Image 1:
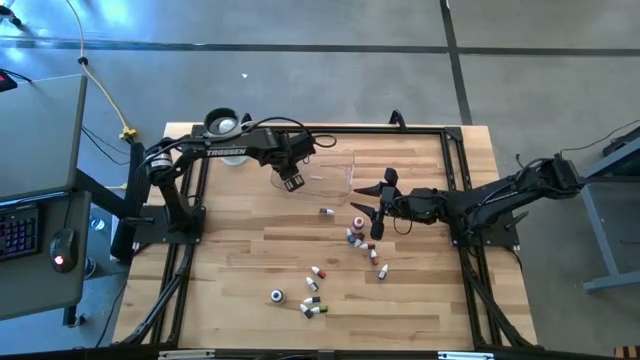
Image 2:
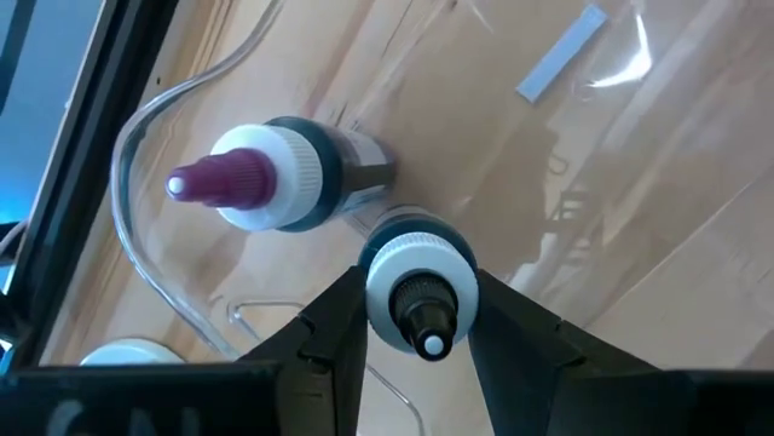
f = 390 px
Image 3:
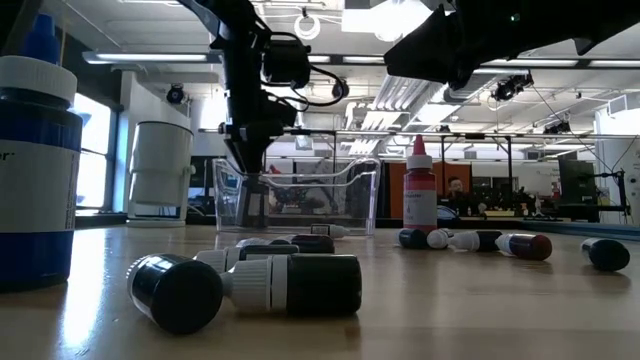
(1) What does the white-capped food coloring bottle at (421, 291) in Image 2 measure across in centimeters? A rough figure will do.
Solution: 3
